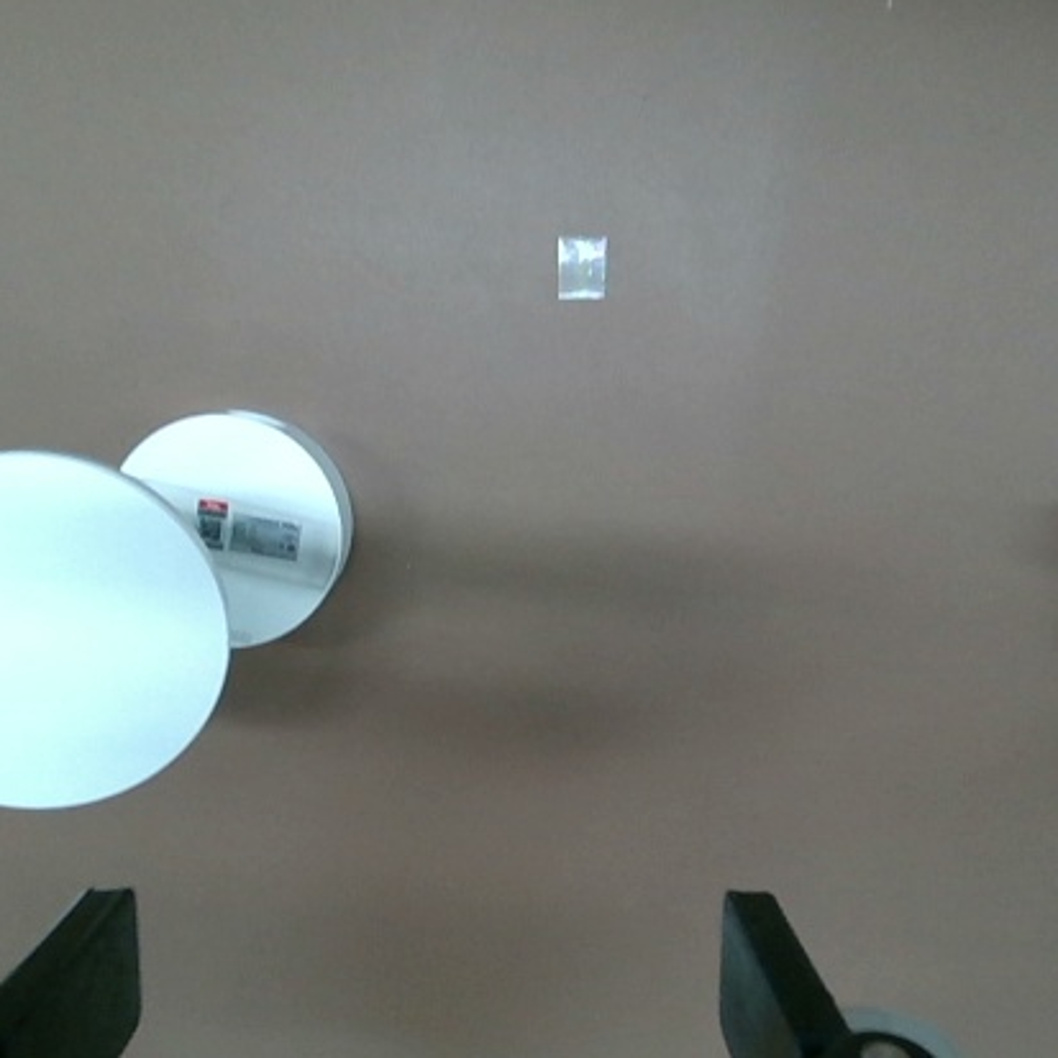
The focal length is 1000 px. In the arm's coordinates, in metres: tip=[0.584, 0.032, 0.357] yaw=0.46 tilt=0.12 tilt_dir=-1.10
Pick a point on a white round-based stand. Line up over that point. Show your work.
White round-based stand: pixel (29, 623)
Going straight down, the gripper lands at: (474, 516)
Offset right in the picture ≈ -0.133 m
Offset up in the picture ≈ 0.009 m, ignoring height (the point only appears below the landing spot because of the viewpoint)
Picture right, in the arm's axes = (cos(yaw), sin(yaw)) = (cos(0.46), sin(0.46)) = (0.896, 0.444)
Picture up, in the arm's axes = (-sin(yaw), cos(yaw)) = (-0.444, 0.896)
Move = offset right × picture right + offset up × picture up = -0.133 × (0.896, 0.444) + 0.009 × (-0.444, 0.896) = (-0.123, -0.051) m
Target = tip + move = (0.584, 0.032) + (-0.123, -0.051) = (0.461, -0.019) m
Distance to move = √((-0.123)² + (-0.051)²) = 0.133 m
Already lined up (within 0.02 m)? 0.133 ≥ 0.02, so no
